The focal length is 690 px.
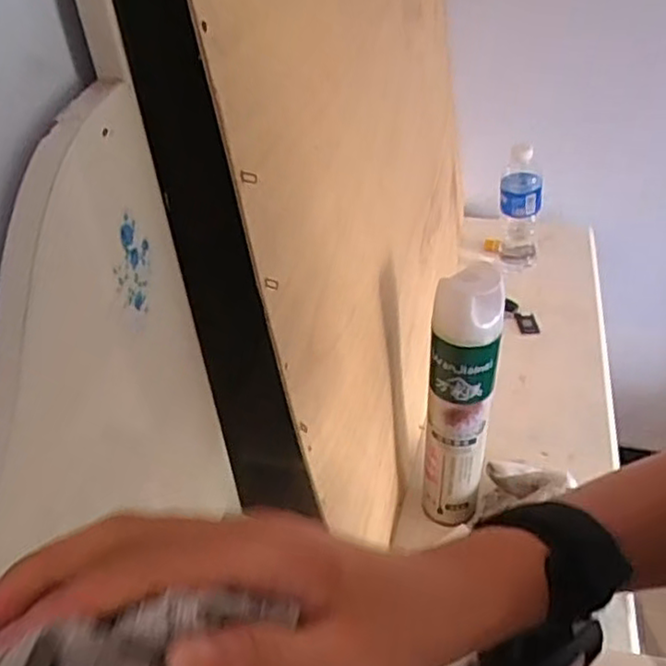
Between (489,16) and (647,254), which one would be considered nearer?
(489,16)

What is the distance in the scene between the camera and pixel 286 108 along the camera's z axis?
15.46 inches

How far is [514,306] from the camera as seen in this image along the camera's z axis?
1128 mm

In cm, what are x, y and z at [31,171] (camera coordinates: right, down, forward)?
(-12.3, -6.6, 28.3)

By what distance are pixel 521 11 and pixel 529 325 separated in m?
0.459

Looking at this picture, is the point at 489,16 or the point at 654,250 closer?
the point at 489,16

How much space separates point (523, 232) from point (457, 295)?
63.5 centimetres

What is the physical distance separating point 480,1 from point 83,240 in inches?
32.72

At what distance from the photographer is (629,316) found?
1539mm

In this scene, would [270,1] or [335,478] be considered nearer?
[270,1]

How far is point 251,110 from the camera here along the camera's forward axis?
0.355 m

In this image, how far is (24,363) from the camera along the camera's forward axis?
0.906ft

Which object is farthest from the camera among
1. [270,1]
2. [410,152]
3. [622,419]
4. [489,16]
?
[622,419]

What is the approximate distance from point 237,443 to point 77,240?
0.490 metres

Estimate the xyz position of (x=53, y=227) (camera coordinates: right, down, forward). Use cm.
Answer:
(-11.5, -4.3, 28.3)

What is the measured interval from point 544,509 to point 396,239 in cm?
41.7

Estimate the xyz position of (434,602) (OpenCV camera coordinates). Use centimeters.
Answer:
(3.5, 9.3, 23.8)

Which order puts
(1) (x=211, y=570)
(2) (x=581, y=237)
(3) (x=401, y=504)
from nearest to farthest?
(1) (x=211, y=570) < (3) (x=401, y=504) < (2) (x=581, y=237)

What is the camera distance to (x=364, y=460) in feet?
2.073

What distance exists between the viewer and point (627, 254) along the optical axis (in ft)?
4.552

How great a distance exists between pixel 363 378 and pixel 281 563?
40.3cm

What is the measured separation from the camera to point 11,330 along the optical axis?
272mm

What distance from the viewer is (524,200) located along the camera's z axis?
1094mm
